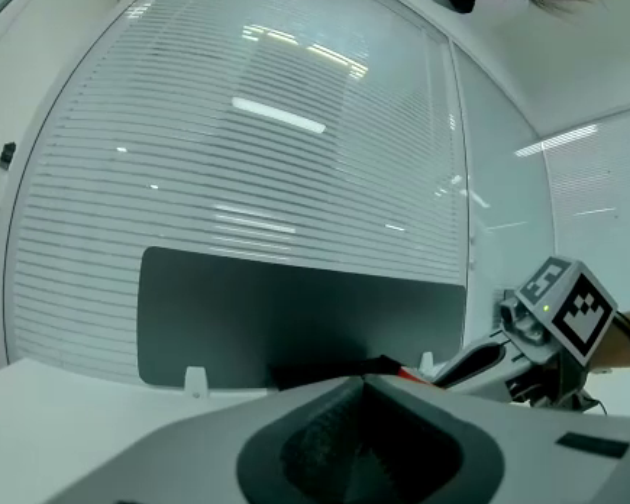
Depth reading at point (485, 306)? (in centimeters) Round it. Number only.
65

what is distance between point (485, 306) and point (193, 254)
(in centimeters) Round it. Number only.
91

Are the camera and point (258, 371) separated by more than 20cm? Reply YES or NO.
YES.

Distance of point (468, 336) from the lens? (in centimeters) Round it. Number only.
60

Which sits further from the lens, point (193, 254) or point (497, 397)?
point (193, 254)

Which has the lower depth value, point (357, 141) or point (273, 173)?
point (273, 173)

